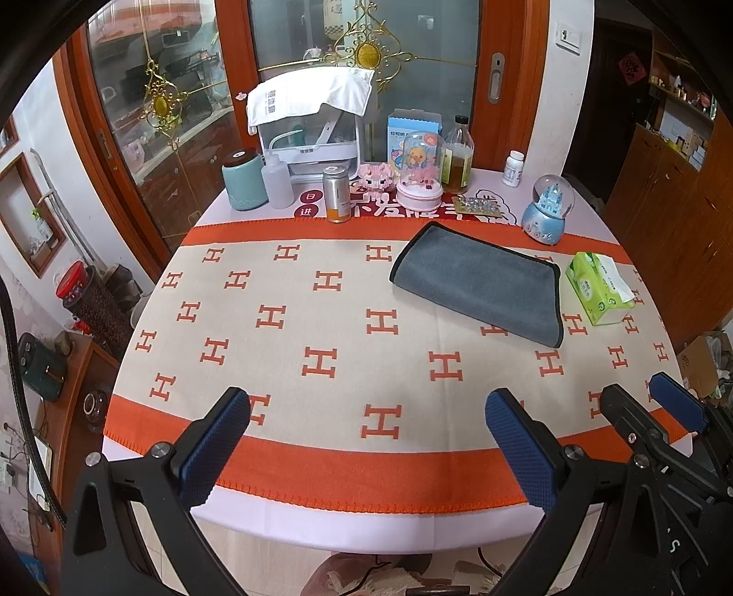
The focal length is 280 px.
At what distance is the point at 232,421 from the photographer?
3.59 inches

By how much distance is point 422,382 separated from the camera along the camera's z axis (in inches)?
14.20

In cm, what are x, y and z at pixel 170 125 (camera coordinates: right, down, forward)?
(-67.5, -64.2, 64.6)

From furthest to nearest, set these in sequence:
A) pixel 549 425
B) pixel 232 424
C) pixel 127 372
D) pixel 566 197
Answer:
pixel 566 197 > pixel 127 372 > pixel 549 425 > pixel 232 424

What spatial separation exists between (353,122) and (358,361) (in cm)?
52.6

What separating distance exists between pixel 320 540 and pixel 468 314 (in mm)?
374

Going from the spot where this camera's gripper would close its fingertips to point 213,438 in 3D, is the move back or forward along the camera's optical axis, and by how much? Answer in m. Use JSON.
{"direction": "back", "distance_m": 0.054}

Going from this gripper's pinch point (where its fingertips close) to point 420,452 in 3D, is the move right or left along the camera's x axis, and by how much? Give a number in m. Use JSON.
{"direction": "right", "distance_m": 0.068}

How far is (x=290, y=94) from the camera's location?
47.4 cm

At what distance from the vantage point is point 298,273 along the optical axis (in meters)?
0.484

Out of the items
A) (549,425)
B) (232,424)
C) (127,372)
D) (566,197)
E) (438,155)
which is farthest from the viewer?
(438,155)

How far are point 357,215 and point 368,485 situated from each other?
501 mm

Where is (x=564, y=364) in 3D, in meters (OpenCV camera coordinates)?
(0.313, 0.084, 0.358)

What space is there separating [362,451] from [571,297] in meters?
0.458

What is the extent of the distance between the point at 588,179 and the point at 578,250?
9.495 ft

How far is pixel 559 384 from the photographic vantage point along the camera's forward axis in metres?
0.340

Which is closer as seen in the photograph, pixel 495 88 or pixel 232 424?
pixel 232 424

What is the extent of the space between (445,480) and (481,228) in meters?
0.488

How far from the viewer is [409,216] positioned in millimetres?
576

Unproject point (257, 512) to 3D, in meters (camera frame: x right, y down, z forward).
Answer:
(-0.130, 0.244, 0.260)

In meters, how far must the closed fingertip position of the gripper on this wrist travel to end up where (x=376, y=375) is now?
0.245

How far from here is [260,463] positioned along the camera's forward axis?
0.299 metres

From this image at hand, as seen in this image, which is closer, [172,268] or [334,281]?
[334,281]

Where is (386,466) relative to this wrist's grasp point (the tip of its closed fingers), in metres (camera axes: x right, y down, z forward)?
(0.026, 0.149, 0.168)

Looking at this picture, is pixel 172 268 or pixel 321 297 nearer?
pixel 321 297

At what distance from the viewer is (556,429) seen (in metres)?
0.301

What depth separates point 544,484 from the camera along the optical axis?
6.2 cm
